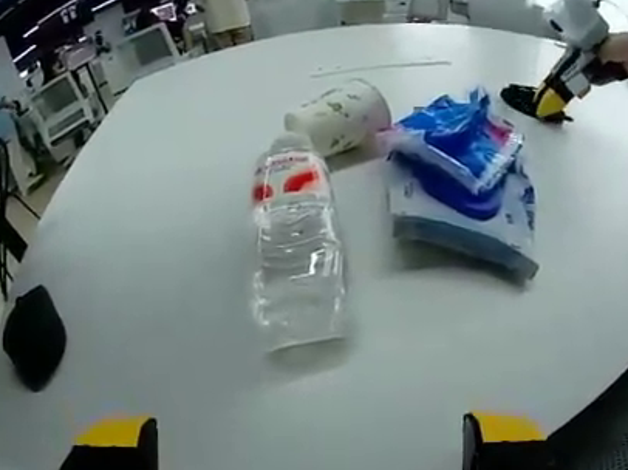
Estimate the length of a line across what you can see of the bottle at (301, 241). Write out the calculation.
Physical size: about 4.7 cm
Endpoints: (257, 241), (341, 241)
Apparent size = 341 - 257 = 84 px
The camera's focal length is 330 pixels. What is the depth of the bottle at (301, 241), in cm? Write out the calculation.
Depth = focal length * physical size / apparent size = 330 * 4.7 / 84 = 18.5 cm
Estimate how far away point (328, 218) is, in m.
0.184
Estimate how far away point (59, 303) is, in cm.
23.2
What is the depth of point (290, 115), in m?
0.271
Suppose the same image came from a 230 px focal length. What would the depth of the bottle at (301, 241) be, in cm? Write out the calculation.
Depth = focal length * physical size / apparent size = 230 * 4.7 / 84 = 12.9 cm
